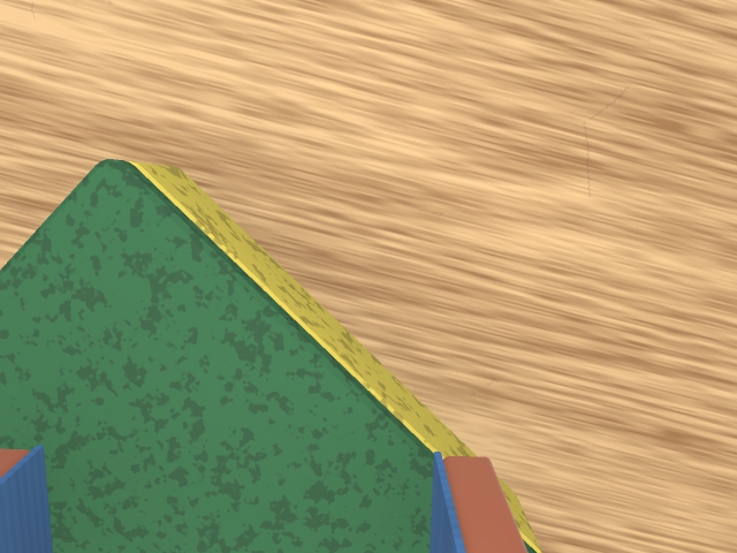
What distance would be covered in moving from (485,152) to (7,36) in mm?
101

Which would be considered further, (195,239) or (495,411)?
(495,411)

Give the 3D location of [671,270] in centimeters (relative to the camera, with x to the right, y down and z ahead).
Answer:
(6.4, -0.1, 13.2)

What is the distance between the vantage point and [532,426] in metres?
0.138

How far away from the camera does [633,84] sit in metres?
0.127

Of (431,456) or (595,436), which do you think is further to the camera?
(595,436)

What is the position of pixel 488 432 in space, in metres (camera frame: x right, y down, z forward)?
(0.027, 0.034, 0.138)

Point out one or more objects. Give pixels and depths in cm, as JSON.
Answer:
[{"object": "sponge", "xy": [202, 388], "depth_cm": 10.4}]

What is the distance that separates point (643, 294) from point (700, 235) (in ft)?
0.055

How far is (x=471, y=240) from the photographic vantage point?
5.20 inches

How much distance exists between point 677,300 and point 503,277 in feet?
0.123

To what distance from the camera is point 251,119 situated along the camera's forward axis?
0.129 meters

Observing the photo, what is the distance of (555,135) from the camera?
12.9 centimetres

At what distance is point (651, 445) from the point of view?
5.42 inches

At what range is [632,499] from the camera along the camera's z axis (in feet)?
0.458

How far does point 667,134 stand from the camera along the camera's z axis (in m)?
0.129

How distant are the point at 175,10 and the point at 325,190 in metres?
0.047
